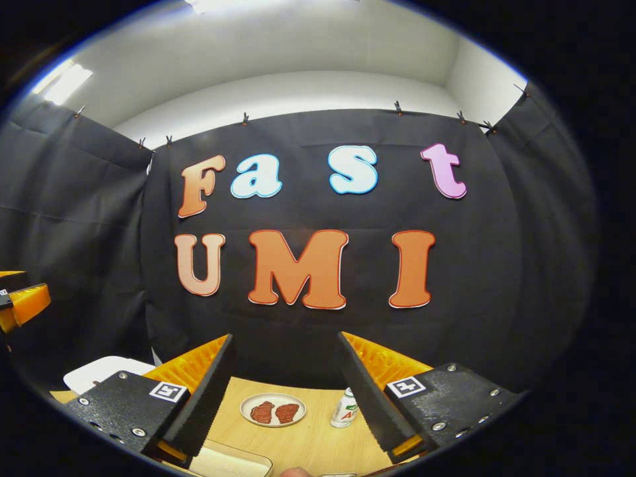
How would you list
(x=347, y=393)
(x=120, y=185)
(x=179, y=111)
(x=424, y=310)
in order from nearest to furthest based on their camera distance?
1. (x=347, y=393)
2. (x=424, y=310)
3. (x=120, y=185)
4. (x=179, y=111)

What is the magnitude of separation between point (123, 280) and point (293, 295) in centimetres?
91.8

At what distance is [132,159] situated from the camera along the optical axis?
0.834 m

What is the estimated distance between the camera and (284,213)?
79.0cm

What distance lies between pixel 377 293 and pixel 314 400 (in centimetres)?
49.8

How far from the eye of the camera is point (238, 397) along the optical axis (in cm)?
50.4

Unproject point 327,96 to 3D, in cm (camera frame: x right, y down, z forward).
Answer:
(13.1, -120.8, 125.5)

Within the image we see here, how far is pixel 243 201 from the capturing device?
82.8cm

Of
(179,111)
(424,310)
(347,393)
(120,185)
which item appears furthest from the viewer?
(179,111)

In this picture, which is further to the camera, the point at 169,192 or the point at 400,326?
the point at 169,192

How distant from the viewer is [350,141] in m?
0.799

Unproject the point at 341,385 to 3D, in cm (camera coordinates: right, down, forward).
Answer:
(12.8, 66.3, 65.5)

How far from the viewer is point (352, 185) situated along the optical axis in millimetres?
767

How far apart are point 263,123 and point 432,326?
1.257 metres

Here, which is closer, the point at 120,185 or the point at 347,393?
the point at 347,393

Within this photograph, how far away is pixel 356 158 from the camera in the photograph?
78.2 centimetres

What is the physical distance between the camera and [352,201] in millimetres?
758

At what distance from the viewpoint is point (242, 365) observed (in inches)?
28.73

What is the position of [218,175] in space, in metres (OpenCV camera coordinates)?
(-0.456, -0.345, 0.877)

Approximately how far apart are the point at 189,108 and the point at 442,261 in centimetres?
227.3

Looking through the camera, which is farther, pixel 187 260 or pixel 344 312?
pixel 187 260

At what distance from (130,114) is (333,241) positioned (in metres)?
2.807

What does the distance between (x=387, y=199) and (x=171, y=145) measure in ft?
4.337
